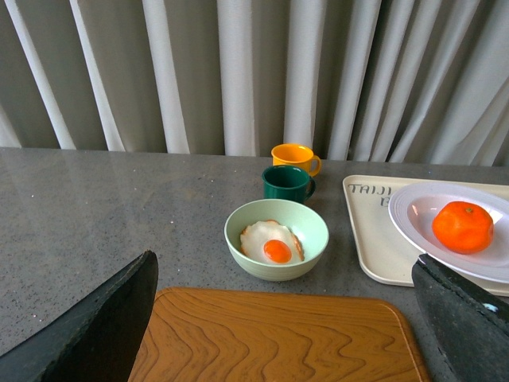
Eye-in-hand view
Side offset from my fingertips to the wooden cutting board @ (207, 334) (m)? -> left 0.055 m
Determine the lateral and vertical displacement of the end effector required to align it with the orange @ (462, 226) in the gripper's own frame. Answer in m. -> right 0.265 m; down 0.172 m
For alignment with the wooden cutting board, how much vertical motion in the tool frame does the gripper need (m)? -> down 0.210 m
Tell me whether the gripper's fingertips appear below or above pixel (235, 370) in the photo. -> above
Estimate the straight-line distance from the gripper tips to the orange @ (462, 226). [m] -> 0.409 m
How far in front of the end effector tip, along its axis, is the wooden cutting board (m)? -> 0.128 m
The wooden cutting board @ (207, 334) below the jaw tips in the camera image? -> yes
